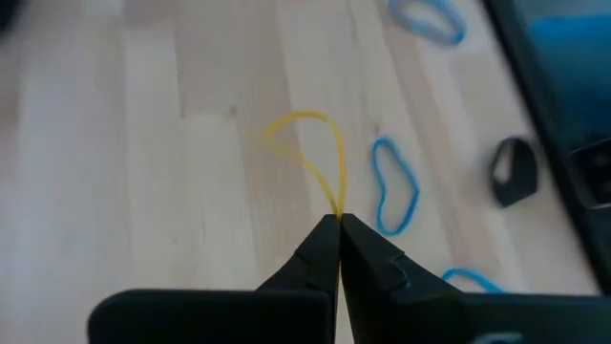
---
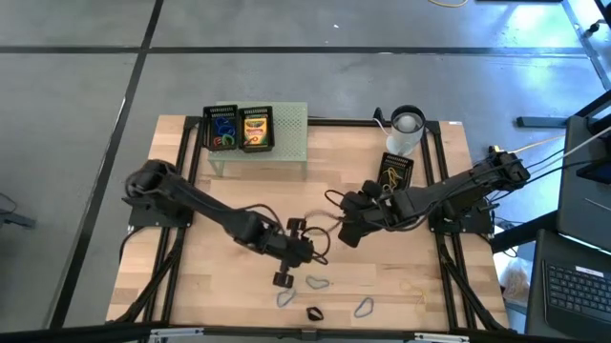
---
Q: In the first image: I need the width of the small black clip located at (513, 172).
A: 34 millimetres
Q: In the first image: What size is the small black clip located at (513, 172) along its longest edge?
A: 50 millimetres
